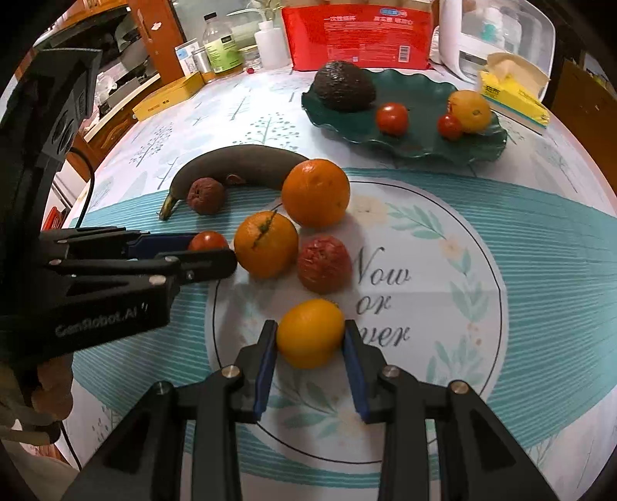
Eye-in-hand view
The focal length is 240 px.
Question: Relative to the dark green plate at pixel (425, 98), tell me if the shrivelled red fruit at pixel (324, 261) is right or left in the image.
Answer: left

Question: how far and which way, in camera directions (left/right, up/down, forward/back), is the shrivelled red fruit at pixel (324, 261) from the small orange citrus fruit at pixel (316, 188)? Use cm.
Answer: right: 0.4, then down: 4.1, then back: 0.7

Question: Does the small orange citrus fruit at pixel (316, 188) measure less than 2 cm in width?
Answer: No.

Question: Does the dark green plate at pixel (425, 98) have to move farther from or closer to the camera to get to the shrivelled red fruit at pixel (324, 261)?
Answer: closer

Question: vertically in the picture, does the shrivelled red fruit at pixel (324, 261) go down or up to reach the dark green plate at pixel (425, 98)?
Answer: up

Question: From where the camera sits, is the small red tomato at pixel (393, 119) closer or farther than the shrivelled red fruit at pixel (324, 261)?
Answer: farther

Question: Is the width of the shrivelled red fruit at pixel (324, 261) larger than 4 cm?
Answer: No.

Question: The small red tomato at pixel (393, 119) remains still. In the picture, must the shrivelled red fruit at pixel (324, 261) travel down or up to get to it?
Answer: up

